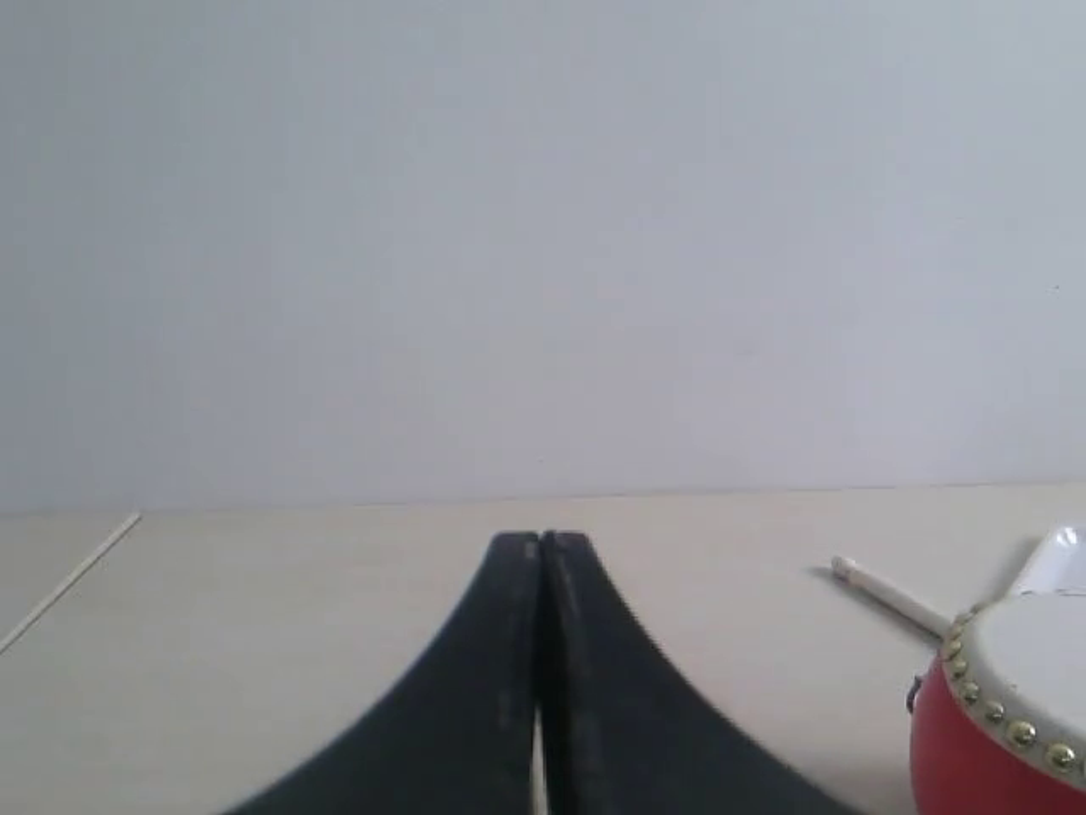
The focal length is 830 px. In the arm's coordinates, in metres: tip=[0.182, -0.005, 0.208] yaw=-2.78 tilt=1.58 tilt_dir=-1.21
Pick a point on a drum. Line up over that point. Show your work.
Drum: at (996, 747)
Going straight down, the gripper lands: below the image
Gap right in the image ≈ 0.148 m
Gap up in the image ≈ 0.130 m
Image right, in the arm's axes = (cos(yaw), sin(yaw)) = (cos(-2.78), sin(-2.78)) = (-0.935, -0.354)
Image up, in the arm's axes = (-sin(yaw), cos(yaw)) = (0.354, -0.935)
Move = gap right × image right + gap up × image up = 0.148 × (-0.935, -0.354) + 0.130 × (0.354, -0.935) = (-0.092, -0.174) m
New position = tip + move = (0.182, -0.005) + (-0.092, -0.174) = (0.090, -0.179) m
Length of the move = √((-0.092)² + (-0.174)²) = 0.197 m
Lined up before the move (within 0.02 m)? 0.197 ≥ 0.02, so no
